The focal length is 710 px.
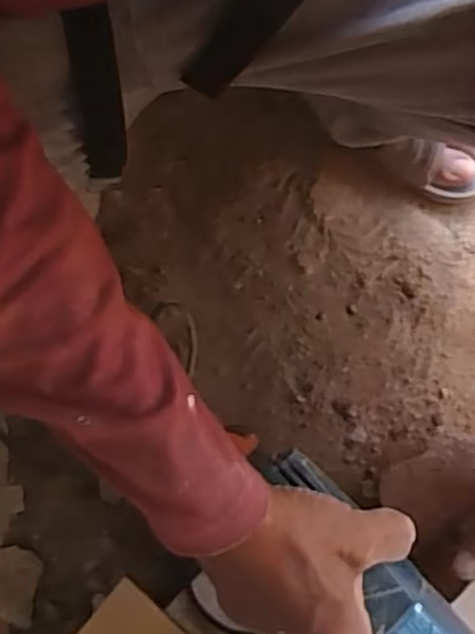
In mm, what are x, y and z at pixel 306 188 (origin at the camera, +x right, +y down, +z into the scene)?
(60, -112, 623)

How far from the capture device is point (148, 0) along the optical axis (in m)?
0.356

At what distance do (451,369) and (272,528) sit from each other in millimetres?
299

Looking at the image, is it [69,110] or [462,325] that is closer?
[69,110]

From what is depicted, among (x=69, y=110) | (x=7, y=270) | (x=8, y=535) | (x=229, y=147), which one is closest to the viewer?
(x=7, y=270)

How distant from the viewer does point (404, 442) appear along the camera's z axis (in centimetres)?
58.8

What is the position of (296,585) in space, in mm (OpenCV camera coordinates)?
(29, 133, 360)

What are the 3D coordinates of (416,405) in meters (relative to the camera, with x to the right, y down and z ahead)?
(0.145, 0.071, 0.592)

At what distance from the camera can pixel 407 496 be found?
0.554 m

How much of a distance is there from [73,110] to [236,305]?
26.0 cm

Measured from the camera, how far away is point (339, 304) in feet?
1.993

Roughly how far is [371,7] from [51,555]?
45.6 centimetres

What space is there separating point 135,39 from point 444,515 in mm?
400

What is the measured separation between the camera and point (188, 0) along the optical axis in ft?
1.188

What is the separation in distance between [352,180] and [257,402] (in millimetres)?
208

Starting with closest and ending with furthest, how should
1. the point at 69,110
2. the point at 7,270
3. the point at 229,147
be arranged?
1. the point at 7,270
2. the point at 69,110
3. the point at 229,147

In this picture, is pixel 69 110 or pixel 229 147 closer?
pixel 69 110

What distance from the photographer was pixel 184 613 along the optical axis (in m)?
0.536

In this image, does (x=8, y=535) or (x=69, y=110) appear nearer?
(x=69, y=110)

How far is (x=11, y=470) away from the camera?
22.79 inches

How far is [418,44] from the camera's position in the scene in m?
0.356

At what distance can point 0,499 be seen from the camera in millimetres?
567

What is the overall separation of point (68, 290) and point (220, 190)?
0.348 meters
